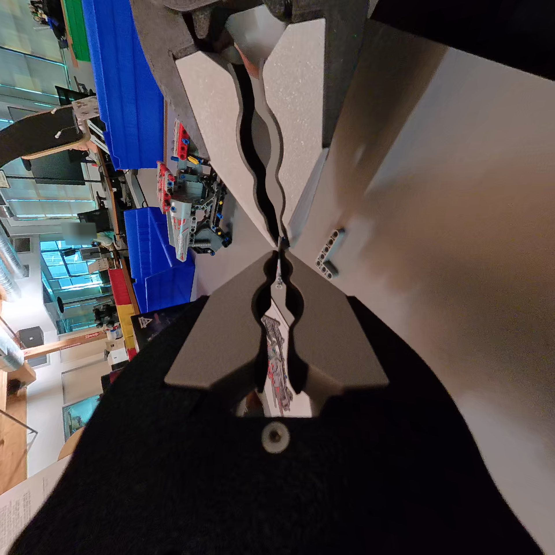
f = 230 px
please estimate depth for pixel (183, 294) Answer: About 58 cm
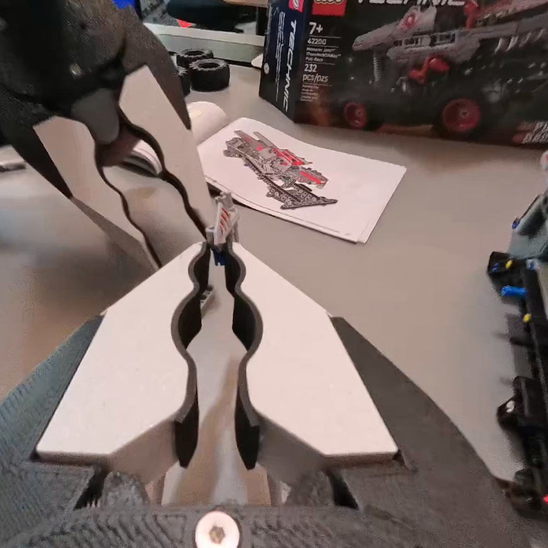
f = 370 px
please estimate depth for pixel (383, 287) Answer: About 25 cm
